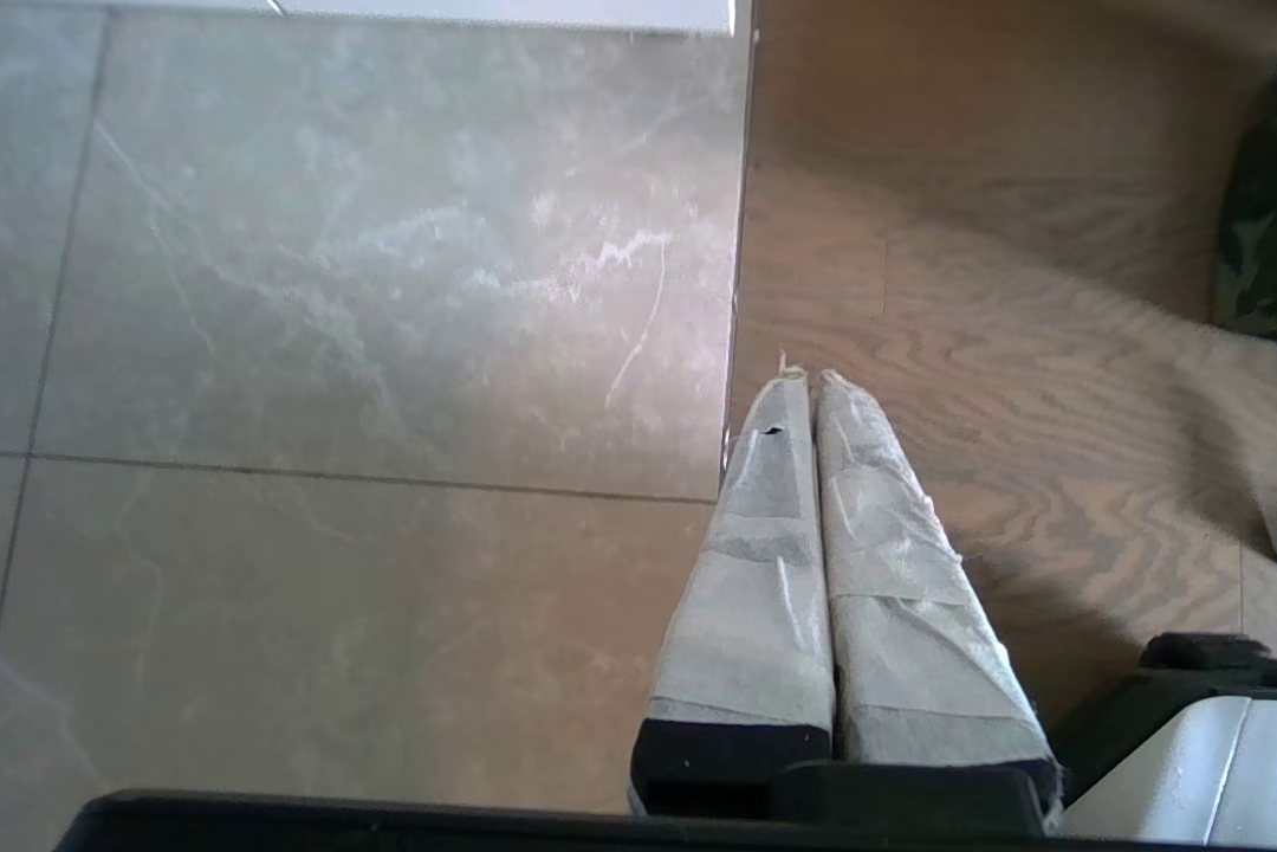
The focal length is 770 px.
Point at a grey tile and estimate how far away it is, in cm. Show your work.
Pixel: (402, 256)
Edge pixels: (77, 223), (733, 269)
Apparent size = √((733 − 77)² + (269 − 223)²) = 658 px
Physical size ≈ 60.2 cm
Distance = focal length × physical size ÷ apparent size = 770 × 60.2 ÷ 658 = 70.4 cm
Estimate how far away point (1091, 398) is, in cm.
66.0
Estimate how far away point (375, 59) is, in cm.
71.4
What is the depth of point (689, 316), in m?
0.675
